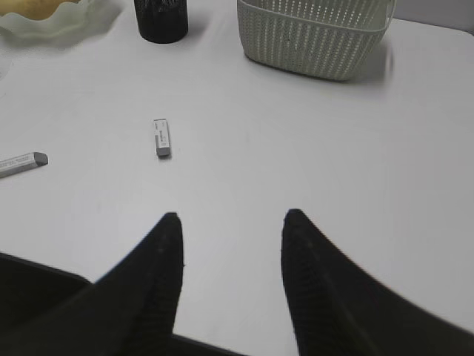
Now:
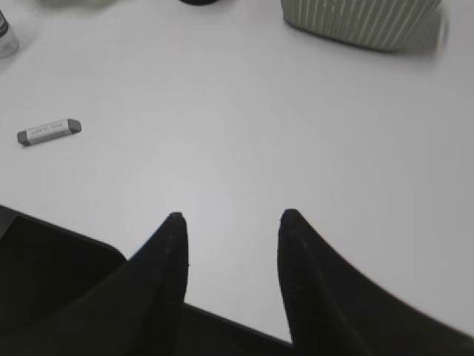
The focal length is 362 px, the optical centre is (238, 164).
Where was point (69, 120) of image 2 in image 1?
[35, 153]
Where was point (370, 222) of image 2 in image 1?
[334, 238]
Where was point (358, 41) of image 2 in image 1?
[314, 72]
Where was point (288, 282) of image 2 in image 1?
on the gripper
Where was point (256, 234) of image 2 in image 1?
[226, 256]
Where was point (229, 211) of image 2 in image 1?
[198, 235]
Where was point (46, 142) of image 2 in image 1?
[11, 176]
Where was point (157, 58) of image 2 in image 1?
[124, 92]
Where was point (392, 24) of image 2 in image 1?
[343, 56]
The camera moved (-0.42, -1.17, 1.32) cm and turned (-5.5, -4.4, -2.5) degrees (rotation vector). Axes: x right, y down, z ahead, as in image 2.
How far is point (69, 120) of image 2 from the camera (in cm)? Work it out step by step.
Match in image 1: (35, 153)
Lens distortion: small
Without the rotation = (35, 153) rotated by (5.5, 4.4, 2.5) degrees = (70, 111)
Disparity in y = 111 - 120 = -9 px, too small to triangulate
Depth ≈ 39.1 cm
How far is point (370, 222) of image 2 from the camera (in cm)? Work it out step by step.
Match in image 1: (334, 238)
Lens distortion: small
Without the rotation = (334, 238) rotated by (5.5, 4.4, 2.5) degrees = (360, 208)
Disparity in y = 208 - 222 = -14 px
Pixels from centre = 208 - 164 = 44 px
Depth = (focal length · move down - pixels from centre · move ahead) / disparity = (362 · (-1.17) - 44 · 1.32) / (-14) = (-423.54 - 58.08) / (-14) = -481.62 / (-14) = 34.4 cm
